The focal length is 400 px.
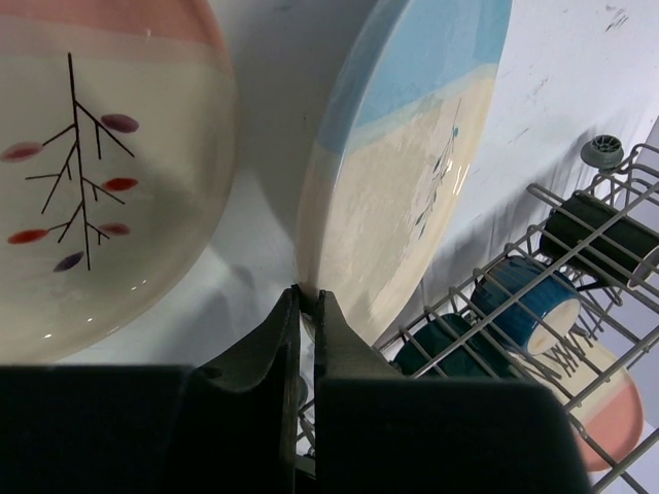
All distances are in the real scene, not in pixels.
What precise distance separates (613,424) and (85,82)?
774mm

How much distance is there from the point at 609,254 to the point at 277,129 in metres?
0.307

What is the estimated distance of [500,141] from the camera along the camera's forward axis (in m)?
0.327

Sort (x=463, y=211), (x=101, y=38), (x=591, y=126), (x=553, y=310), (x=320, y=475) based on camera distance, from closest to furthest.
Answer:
(x=320, y=475), (x=101, y=38), (x=553, y=310), (x=463, y=211), (x=591, y=126)

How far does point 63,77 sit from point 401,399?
0.157 m

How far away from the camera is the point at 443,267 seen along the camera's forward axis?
0.408m

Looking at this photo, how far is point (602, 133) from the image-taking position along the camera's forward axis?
43.2 cm

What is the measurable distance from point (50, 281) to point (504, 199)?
37.1cm

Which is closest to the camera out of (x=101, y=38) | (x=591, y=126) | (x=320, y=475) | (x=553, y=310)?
(x=320, y=475)

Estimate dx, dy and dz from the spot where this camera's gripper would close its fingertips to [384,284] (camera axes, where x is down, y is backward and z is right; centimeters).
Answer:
(0.2, -7.2, 3.7)

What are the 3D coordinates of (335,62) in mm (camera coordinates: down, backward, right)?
(-92, -197, 3)

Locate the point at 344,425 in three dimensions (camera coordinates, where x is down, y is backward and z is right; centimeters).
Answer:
(1.4, -3.1, 0.1)

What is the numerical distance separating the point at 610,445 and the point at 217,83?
0.733m

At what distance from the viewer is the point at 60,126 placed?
0.471 ft

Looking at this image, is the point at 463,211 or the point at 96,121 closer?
the point at 96,121

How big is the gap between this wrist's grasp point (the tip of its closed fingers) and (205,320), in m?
0.133

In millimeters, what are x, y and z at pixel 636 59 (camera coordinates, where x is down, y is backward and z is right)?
(-178, -374, 289)

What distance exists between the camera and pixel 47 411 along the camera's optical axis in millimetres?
32

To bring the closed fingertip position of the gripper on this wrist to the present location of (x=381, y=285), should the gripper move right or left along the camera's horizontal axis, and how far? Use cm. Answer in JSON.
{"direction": "right", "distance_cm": 3.5}

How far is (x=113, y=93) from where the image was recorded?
0.480 ft

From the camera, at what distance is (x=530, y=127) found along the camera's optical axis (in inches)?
13.40

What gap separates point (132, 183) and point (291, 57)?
0.091 meters

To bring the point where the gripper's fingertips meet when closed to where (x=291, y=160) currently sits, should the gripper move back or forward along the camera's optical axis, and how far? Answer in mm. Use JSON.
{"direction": "forward", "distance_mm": 69}

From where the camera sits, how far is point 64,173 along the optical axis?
0.504ft

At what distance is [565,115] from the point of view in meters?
0.363

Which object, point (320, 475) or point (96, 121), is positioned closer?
point (320, 475)
